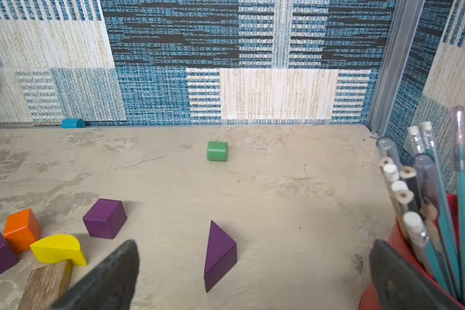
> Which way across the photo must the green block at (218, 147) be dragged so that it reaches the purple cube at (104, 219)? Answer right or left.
left
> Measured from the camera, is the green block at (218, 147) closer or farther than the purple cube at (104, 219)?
farther
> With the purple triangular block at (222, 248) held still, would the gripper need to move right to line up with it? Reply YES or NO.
NO
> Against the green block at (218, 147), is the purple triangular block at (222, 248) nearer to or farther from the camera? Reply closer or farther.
closer
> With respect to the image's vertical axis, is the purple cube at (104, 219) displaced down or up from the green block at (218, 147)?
down
